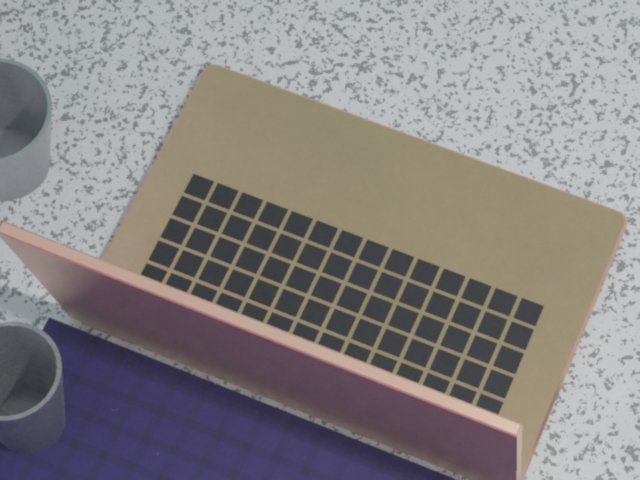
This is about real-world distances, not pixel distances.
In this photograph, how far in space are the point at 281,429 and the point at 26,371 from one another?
17.3 cm

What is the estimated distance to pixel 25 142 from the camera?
1379 mm

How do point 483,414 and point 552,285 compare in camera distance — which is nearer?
point 483,414

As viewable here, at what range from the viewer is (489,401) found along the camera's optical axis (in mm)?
1273

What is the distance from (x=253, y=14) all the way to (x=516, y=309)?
1.012 ft

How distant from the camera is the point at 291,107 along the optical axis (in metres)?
1.378

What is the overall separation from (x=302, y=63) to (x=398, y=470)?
322 millimetres

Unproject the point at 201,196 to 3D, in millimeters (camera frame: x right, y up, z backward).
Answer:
(-83, 30, -1346)

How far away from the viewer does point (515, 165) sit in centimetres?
136.6

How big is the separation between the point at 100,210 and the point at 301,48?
0.636 ft

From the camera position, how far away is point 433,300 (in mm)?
1306

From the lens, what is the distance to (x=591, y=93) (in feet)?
4.565

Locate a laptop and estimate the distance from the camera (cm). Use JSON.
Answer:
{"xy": [348, 274], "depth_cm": 131.8}

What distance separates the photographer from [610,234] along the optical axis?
1327mm

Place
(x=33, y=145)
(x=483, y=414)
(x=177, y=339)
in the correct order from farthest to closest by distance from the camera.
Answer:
(x=33, y=145)
(x=177, y=339)
(x=483, y=414)

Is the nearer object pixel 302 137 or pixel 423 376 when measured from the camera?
pixel 423 376

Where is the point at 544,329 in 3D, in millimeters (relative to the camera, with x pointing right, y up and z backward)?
(151, -60, -1296)

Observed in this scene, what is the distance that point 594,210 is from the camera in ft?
4.381
